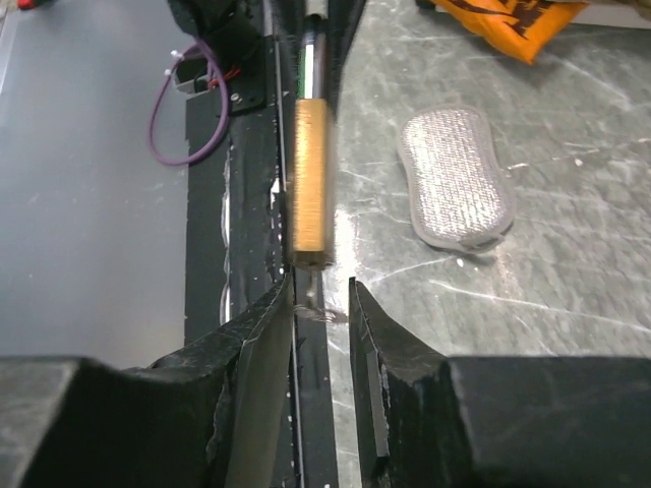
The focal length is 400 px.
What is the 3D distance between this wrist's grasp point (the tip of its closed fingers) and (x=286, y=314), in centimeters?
2.3

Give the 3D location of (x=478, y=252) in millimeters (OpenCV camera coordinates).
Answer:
(133, 10, 366)

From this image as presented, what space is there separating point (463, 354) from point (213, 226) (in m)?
0.30

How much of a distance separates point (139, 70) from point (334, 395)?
535 mm

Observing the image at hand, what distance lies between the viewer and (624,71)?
0.38 metres

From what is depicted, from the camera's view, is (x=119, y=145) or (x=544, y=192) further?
(x=119, y=145)

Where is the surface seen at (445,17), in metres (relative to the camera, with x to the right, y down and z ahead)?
(0.130, -0.260, 0.460)

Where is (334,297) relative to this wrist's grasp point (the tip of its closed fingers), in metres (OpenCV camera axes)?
(0.006, 0.036, 0.243)

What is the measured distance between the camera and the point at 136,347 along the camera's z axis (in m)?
0.43

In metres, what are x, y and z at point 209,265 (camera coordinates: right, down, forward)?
(-0.136, 0.026, 0.440)

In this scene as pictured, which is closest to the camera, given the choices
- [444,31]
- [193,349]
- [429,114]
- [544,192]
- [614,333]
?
[193,349]

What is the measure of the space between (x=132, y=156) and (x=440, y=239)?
41.8cm

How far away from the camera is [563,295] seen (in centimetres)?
33.4

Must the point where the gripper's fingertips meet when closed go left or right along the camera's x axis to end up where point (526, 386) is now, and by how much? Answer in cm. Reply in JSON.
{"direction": "right", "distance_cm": 2.1}

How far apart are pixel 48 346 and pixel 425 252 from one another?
1.479 feet

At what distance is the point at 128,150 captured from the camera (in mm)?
537

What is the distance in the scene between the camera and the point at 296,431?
36.4 cm

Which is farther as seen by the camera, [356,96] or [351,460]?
[356,96]

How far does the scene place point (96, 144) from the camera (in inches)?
22.09

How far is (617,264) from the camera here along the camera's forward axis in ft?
1.08

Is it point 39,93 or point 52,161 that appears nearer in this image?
point 52,161

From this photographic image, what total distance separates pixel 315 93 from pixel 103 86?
0.60 meters

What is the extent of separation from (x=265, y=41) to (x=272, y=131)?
143 mm

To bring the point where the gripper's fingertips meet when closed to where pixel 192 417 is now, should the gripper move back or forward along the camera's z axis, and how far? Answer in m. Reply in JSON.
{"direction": "back", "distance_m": 0.099}

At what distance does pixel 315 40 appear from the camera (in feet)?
0.50

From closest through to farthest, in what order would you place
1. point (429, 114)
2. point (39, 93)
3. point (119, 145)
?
point (429, 114) < point (119, 145) < point (39, 93)

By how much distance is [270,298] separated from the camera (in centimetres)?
12.4
